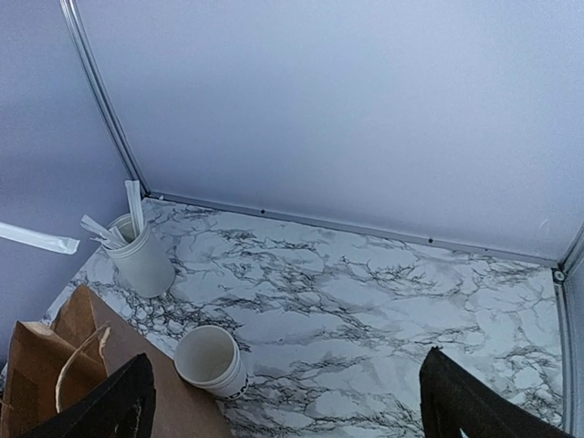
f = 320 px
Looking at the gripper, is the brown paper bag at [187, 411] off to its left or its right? left
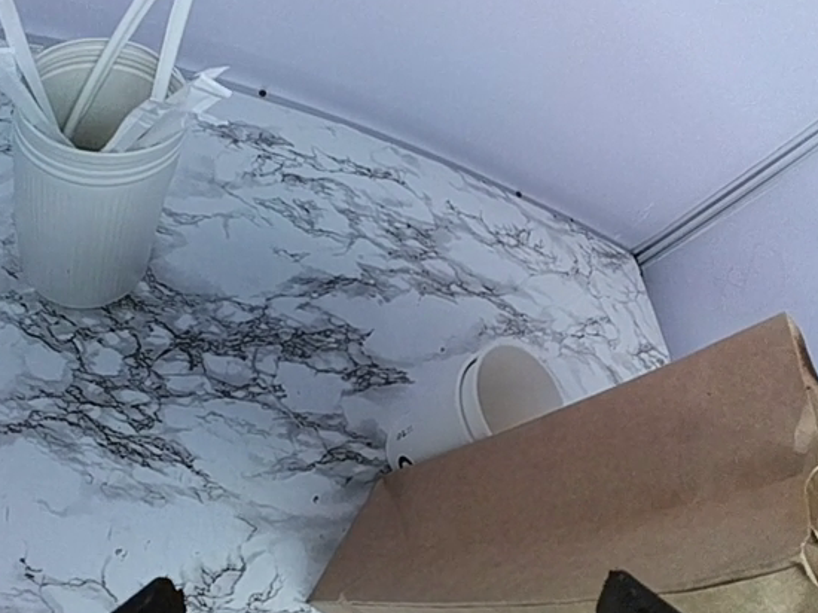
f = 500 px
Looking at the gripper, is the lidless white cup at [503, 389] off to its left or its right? right
